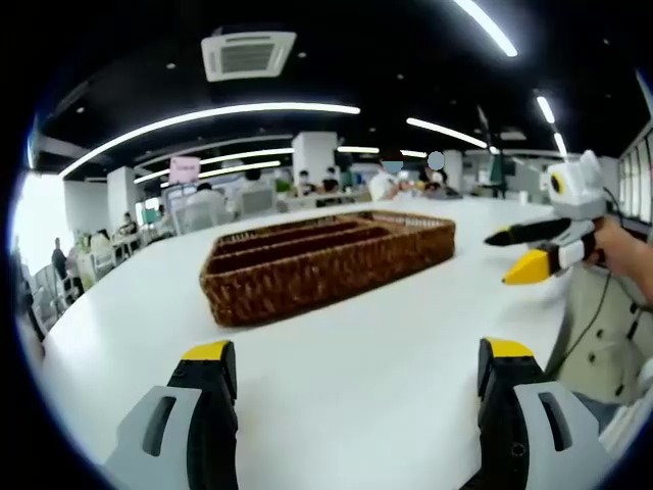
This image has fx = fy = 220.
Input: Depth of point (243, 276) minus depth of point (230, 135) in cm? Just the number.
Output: -323
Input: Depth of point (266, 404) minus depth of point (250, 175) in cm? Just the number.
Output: -204
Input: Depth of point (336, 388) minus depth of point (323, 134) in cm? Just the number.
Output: -358
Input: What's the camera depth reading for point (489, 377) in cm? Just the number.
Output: 7
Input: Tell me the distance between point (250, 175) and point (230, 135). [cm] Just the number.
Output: 230
